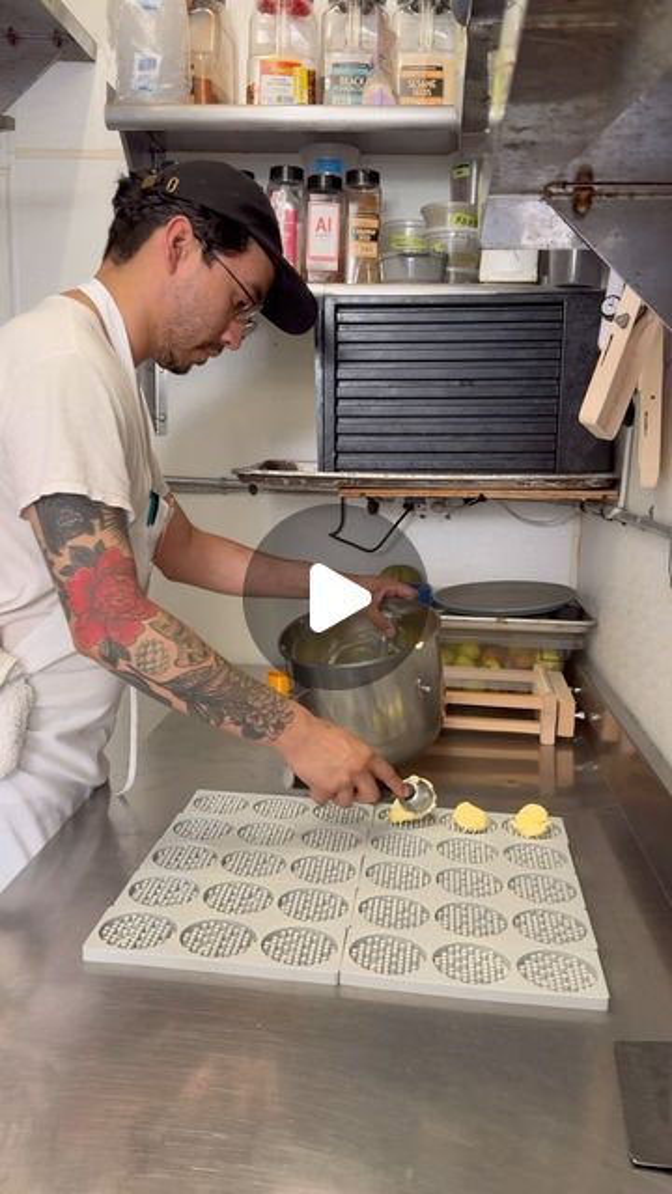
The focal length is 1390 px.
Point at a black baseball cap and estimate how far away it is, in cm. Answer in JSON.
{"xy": [252, 219], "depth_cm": 188.8}
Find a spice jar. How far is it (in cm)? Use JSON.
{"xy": [363, 226], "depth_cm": 233.0}
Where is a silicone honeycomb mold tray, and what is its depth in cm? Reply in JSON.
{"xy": [357, 903], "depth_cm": 165.8}
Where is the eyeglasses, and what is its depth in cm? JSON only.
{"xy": [251, 303], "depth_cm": 196.0}
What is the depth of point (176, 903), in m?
1.656
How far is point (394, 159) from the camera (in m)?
2.520
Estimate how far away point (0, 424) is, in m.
1.723
